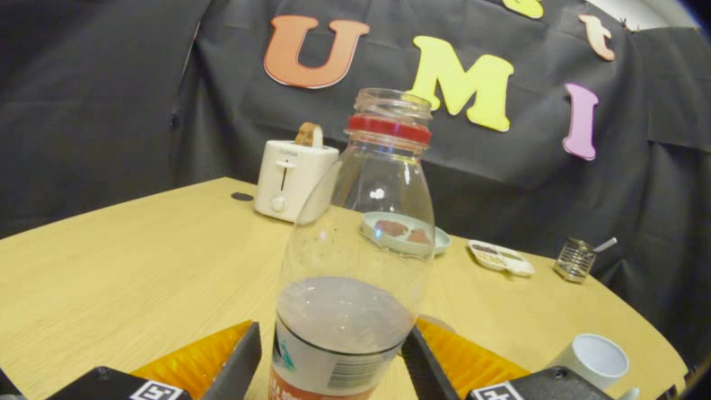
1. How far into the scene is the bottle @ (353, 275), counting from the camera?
It's roughly 9.1 cm from the lens.
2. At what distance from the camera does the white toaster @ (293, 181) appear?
Maybe 52.3 cm.
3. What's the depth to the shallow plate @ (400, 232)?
The depth is 9.2 cm.
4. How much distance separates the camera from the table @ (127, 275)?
Approximately 23.5 cm.
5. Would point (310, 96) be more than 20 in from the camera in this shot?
yes
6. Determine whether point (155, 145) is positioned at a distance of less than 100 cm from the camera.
yes
